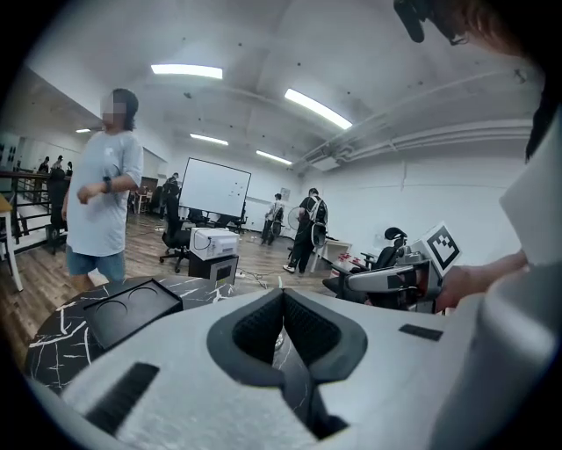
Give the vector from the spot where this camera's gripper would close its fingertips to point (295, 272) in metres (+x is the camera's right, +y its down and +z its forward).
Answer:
(0.288, 0.931, 2.424)

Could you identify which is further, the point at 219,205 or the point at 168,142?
the point at 168,142

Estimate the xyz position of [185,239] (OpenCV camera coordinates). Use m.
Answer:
(-1.356, 0.229, 1.653)

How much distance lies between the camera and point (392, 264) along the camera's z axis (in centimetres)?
100.9

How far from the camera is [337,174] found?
3.87 meters

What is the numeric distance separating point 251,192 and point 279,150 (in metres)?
1.96

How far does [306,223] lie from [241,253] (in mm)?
1588

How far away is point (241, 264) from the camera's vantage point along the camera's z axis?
237.8 cm

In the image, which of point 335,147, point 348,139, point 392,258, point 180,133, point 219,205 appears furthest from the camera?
point 180,133

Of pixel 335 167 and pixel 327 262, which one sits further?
pixel 335 167

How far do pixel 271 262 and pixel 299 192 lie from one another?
3.88 meters

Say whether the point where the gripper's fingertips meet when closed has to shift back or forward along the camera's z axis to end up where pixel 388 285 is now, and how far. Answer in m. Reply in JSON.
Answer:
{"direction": "forward", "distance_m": 0.035}

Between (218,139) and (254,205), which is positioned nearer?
(218,139)

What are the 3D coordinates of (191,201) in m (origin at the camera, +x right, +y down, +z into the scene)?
(-1.609, -0.397, 2.127)

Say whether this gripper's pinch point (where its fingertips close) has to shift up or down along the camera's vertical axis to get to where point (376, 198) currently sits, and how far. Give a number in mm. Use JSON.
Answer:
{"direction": "up", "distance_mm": 615}

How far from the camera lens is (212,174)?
2.21m

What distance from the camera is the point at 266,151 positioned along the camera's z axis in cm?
450.8

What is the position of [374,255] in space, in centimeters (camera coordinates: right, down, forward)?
(178.0, 60.3, 217.0)

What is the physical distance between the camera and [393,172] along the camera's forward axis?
2178 millimetres

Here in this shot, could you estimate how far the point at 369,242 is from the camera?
2.51 m

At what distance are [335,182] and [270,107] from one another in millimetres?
2803

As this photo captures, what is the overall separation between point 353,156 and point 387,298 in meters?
3.56

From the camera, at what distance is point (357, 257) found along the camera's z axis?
2.71 meters

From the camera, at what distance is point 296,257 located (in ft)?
8.42

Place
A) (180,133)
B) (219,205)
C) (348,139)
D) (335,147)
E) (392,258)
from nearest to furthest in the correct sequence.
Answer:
(392,258) → (219,205) → (348,139) → (335,147) → (180,133)

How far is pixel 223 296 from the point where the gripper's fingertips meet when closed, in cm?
48.4

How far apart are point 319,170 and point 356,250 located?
3420mm
